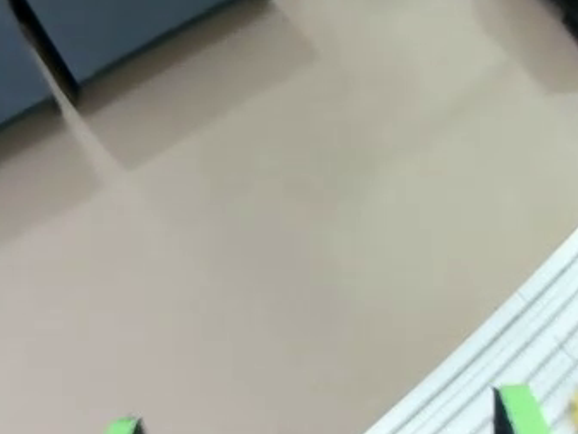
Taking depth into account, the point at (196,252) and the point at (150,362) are 9.8 centimeters apart.
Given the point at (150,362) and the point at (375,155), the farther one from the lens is the point at (375,155).
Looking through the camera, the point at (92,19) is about 49.2 centimeters away.
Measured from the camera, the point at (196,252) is 51.1 centimeters away.
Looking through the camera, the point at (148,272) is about 50.0 centimeters away.
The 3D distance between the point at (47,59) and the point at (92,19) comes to 7.9 centimeters.
